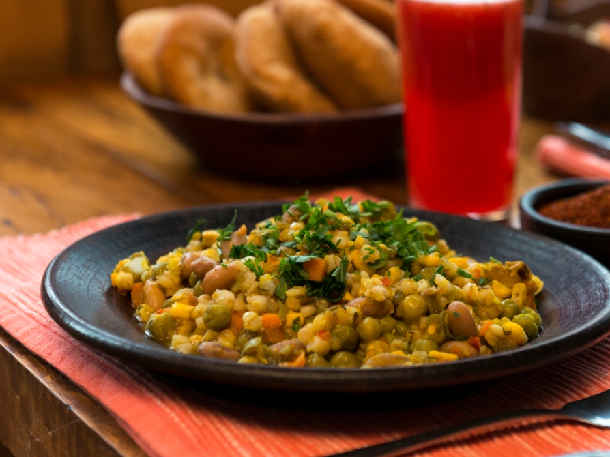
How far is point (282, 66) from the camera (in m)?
1.220
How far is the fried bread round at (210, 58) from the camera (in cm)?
124.0
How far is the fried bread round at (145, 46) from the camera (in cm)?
127.3
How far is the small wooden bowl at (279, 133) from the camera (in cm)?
120.8
